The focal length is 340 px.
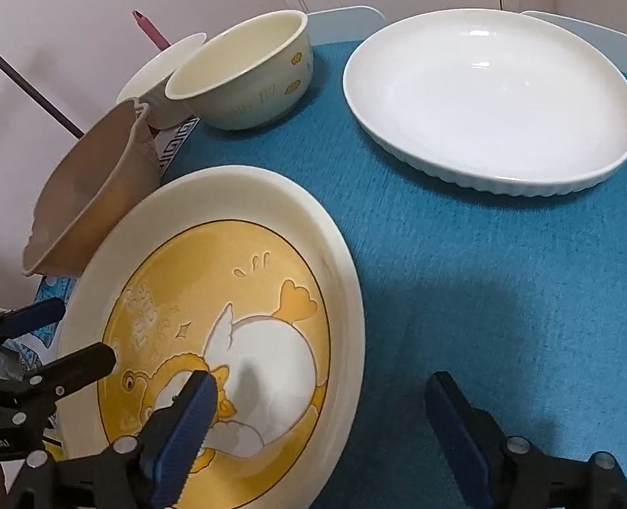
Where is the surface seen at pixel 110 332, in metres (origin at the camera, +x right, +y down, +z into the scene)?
(-0.124, 0.044, 0.171)

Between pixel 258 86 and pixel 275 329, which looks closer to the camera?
pixel 275 329

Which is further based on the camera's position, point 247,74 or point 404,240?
point 247,74

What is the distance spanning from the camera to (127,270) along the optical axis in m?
0.180

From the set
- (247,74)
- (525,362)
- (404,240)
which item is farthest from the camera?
(247,74)

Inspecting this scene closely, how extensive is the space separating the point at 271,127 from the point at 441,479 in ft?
0.710

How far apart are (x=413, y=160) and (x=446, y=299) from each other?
6.0cm

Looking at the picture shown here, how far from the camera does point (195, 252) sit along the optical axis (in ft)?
0.563

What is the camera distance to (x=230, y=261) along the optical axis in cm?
16.2

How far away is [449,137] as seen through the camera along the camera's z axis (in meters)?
0.151

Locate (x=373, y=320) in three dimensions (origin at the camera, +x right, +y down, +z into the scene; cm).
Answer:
(2.3, 2.5, 12.7)

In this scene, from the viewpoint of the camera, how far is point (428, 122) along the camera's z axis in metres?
0.160

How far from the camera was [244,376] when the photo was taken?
0.443ft

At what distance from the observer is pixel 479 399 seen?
9.9cm

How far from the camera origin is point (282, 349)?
0.134 meters

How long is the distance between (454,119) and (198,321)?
16.9cm

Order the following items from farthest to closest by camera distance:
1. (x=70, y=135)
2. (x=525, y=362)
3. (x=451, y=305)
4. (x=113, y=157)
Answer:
(x=70, y=135) → (x=113, y=157) → (x=451, y=305) → (x=525, y=362)

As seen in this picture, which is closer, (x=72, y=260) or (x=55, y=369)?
(x=55, y=369)

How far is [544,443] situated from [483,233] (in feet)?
0.287

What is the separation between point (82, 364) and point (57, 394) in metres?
0.020

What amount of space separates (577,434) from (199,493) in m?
0.155

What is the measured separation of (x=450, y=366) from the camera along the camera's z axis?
10.8 cm

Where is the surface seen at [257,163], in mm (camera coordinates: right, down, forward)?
(-34, -56, 198)
